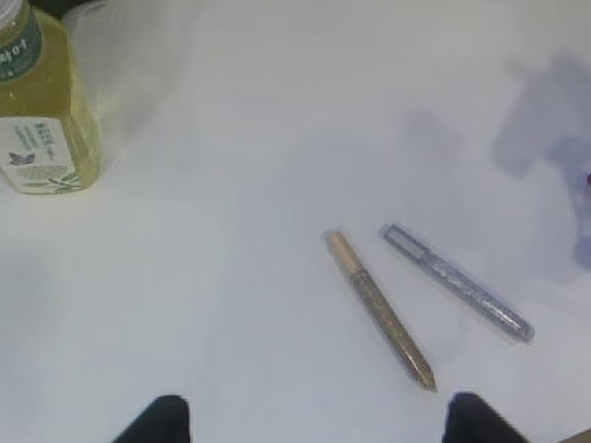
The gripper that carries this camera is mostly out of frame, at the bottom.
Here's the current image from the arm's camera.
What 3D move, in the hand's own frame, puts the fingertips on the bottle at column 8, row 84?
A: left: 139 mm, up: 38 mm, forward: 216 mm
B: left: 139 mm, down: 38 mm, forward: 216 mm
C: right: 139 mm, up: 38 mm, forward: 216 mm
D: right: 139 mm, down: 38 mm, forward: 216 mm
A: left: 139 mm, up: 38 mm, forward: 216 mm
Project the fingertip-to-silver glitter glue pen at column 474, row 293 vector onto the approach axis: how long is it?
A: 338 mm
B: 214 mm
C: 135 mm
A: 338 mm
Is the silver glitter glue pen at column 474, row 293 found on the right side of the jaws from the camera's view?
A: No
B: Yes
B: Yes
